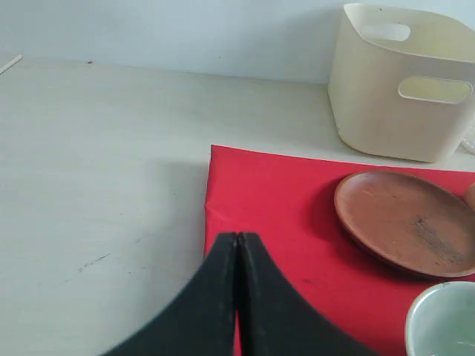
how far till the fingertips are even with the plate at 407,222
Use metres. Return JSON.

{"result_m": 0.223}

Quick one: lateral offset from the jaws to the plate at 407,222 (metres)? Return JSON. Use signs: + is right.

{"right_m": 0.169}

